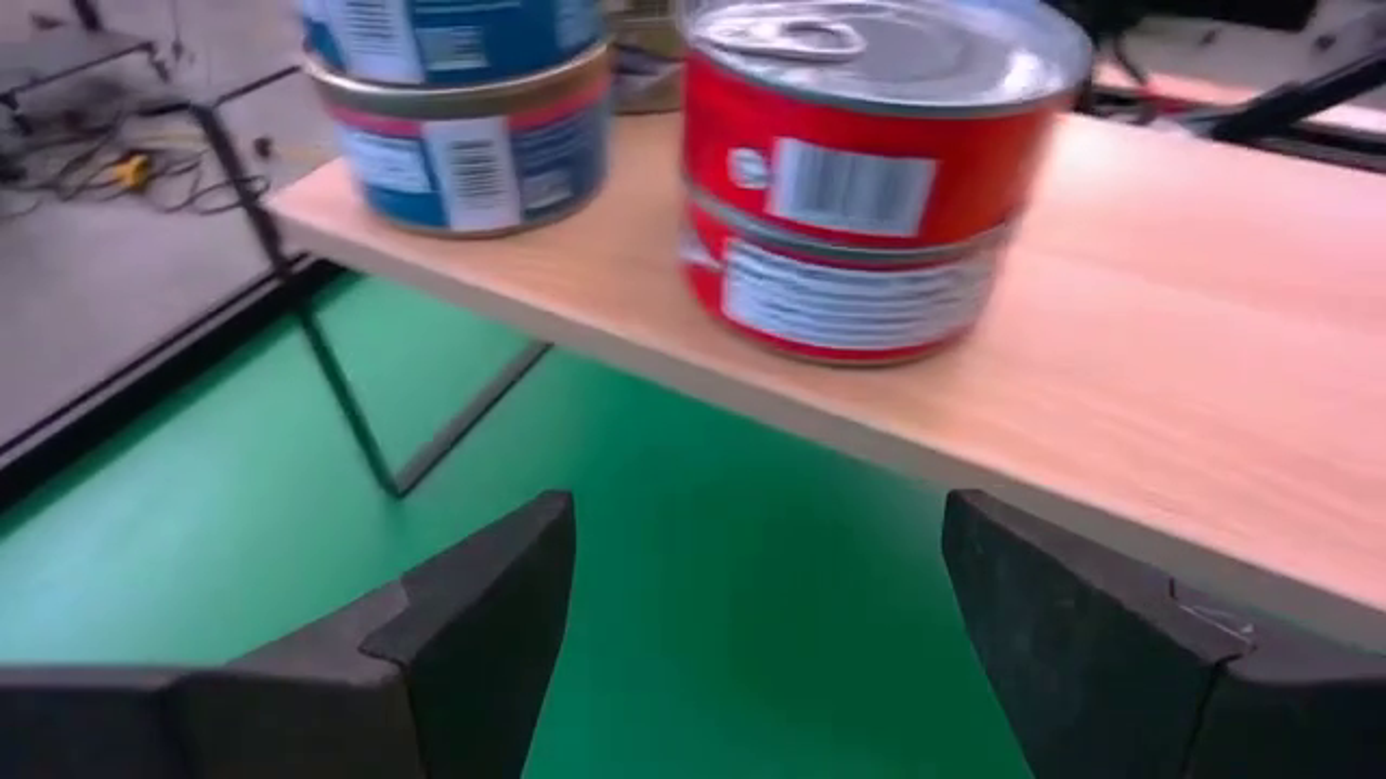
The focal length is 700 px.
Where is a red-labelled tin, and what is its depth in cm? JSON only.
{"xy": [873, 107], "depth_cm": 12.6}
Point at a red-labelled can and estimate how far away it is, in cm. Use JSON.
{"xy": [845, 306], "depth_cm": 15.6}
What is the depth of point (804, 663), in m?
0.27
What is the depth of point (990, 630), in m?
0.09
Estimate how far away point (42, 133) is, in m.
2.29
